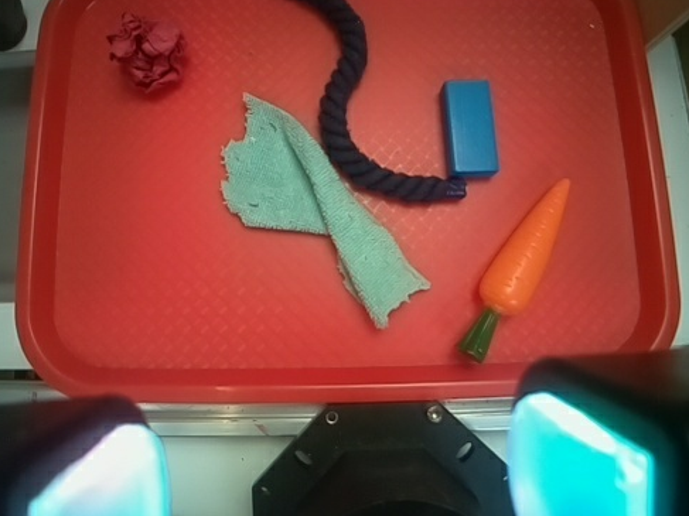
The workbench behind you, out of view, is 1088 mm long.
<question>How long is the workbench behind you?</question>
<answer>The workbench behind me is 1088 mm long.</answer>
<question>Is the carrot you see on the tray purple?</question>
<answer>No, it's orange.</answer>
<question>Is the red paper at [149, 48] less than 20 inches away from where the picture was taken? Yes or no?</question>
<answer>Yes.</answer>
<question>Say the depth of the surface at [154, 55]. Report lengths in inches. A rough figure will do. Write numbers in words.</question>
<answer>Twelve inches.</answer>
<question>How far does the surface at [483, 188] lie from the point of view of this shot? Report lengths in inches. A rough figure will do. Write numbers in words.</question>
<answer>Twelve inches.</answer>
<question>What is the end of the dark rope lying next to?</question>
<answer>The end of the dark rope is next to the blue block.</answer>
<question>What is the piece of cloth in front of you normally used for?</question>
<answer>A cloth like that is normally used for wiping or drying things.</answer>
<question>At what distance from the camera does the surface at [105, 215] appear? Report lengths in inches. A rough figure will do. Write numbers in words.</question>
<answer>Twelve inches.</answer>
